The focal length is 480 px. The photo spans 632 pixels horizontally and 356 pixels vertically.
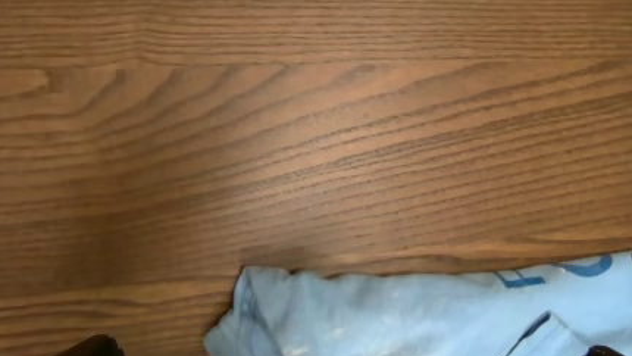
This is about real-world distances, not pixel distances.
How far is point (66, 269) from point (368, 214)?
175 millimetres

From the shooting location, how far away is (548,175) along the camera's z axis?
1.051 feet

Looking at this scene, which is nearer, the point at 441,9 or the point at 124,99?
the point at 124,99

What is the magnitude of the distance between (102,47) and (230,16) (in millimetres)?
73

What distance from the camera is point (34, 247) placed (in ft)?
0.89

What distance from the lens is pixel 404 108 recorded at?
30.5 centimetres

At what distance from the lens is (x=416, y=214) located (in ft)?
1.00

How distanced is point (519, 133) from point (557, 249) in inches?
3.38

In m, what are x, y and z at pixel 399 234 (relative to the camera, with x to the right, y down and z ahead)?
(0.054, 0.036, 0.302)

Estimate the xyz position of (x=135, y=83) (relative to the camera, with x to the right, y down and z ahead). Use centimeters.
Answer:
(-10.1, -5.4, 28.1)

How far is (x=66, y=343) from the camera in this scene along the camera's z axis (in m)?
0.27

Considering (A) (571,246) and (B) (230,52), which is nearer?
(B) (230,52)

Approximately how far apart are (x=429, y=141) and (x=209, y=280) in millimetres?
162

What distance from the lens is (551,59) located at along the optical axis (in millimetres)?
323

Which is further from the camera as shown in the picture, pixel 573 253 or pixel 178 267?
pixel 573 253

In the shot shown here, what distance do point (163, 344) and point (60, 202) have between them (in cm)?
9.8

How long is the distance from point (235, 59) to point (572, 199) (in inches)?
9.66

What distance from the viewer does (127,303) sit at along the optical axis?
10.88 inches

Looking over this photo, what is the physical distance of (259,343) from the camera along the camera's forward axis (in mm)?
277

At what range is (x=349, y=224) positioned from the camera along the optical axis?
29.8cm

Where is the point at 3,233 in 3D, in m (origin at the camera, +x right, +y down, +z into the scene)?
(-0.167, 0.030, 0.268)
